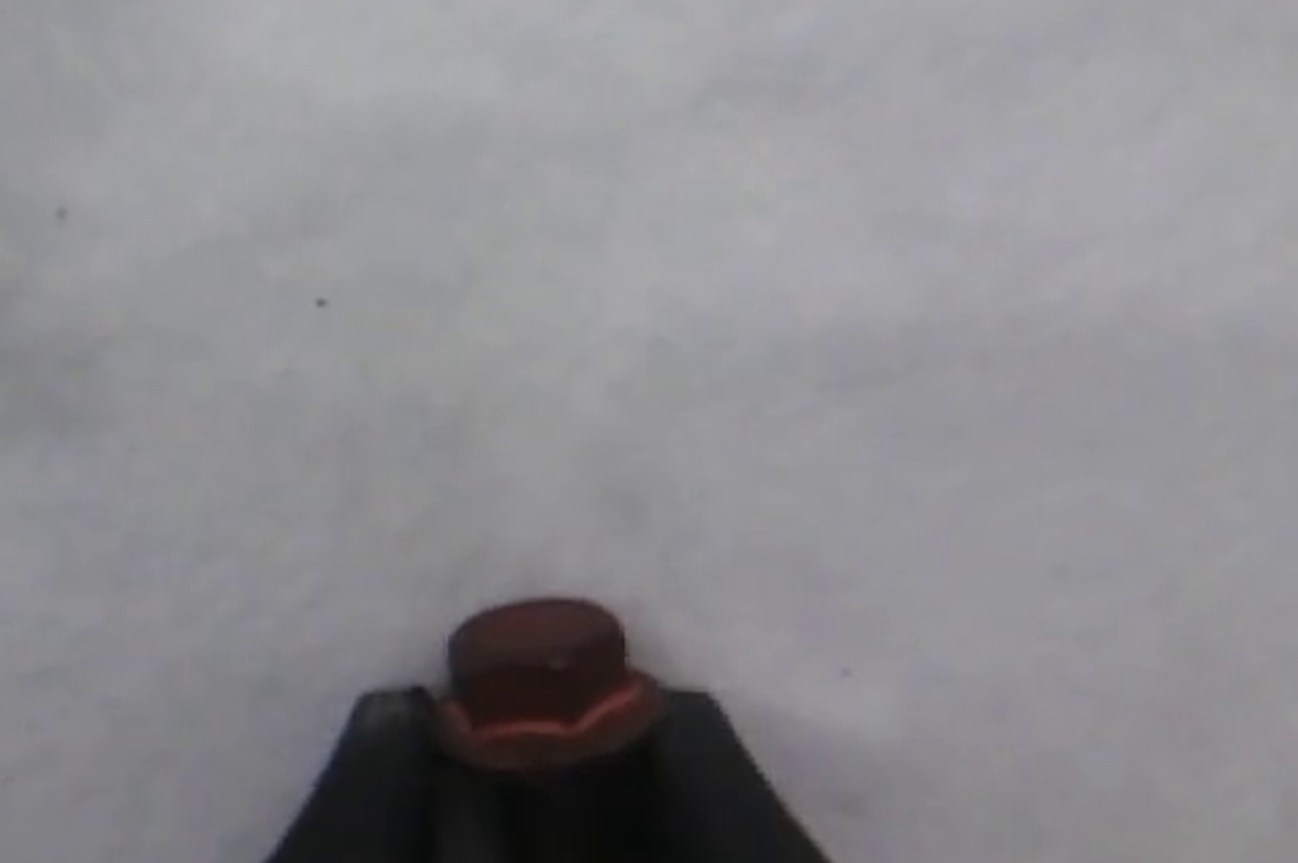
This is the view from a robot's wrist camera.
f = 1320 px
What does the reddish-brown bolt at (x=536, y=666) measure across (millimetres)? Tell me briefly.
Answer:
About 16 millimetres.
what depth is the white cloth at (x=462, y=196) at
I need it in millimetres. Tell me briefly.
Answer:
The depth is 108 millimetres.
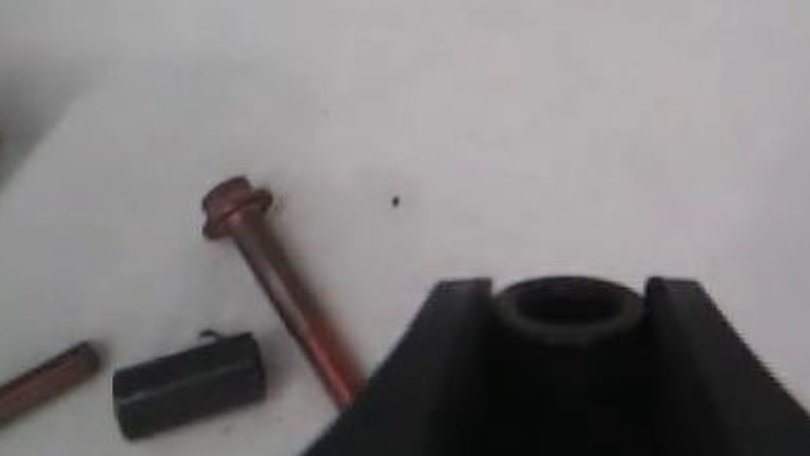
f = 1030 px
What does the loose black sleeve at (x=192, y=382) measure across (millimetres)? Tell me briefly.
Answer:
About 17 millimetres.
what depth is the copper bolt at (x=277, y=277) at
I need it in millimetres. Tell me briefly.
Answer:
The depth is 269 millimetres.
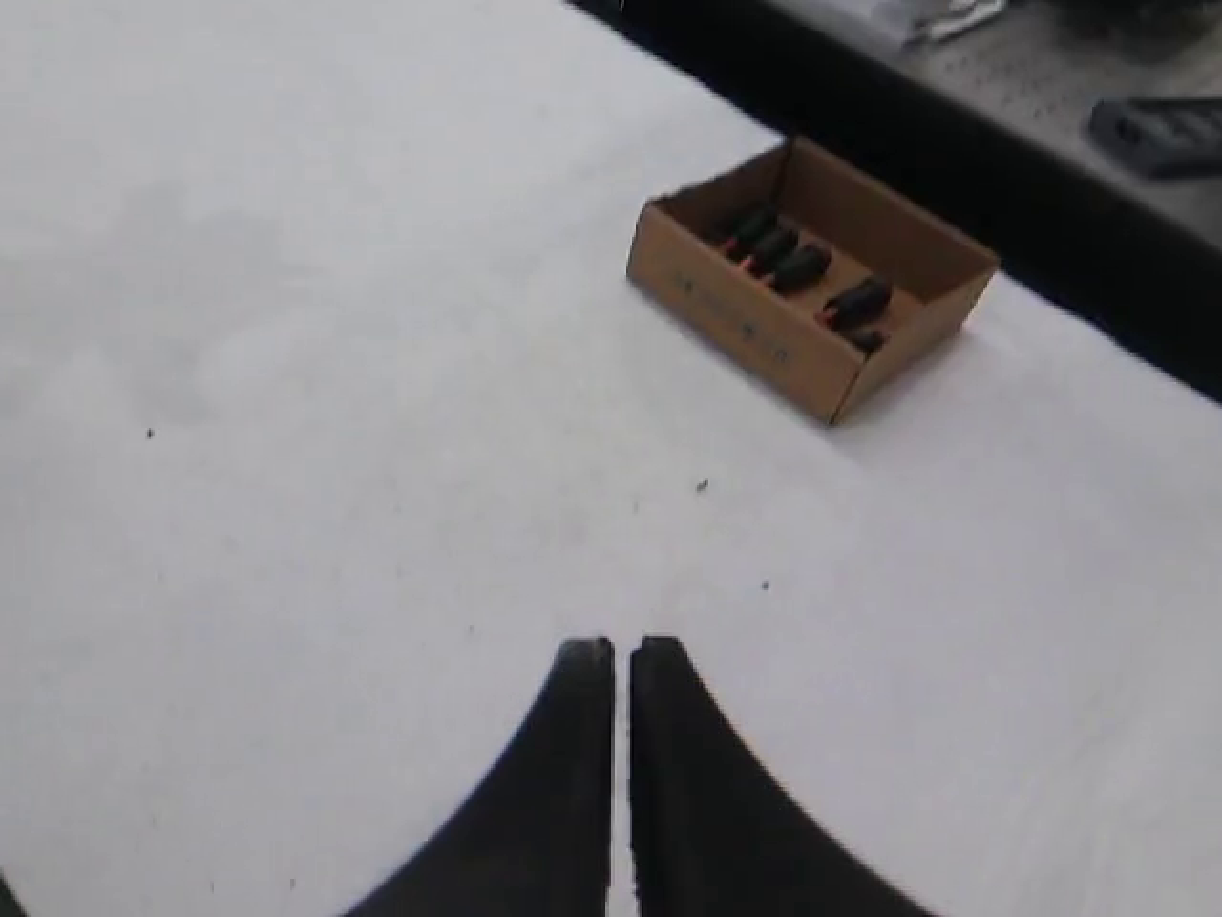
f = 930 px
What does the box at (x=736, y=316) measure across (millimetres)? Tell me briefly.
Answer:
About 166 millimetres.
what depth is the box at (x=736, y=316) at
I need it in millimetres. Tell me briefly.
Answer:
The depth is 482 millimetres.
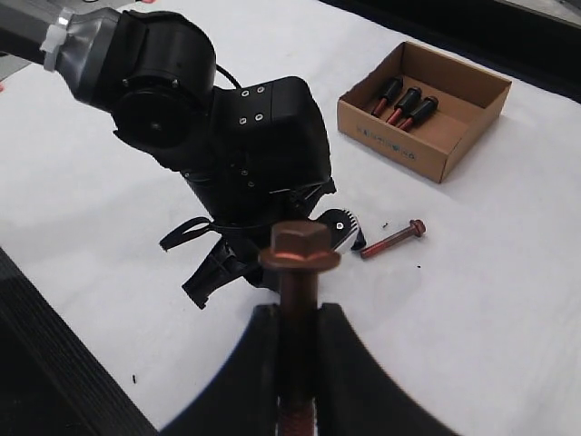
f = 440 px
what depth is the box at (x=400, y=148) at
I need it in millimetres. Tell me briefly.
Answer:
The depth is 508 millimetres.
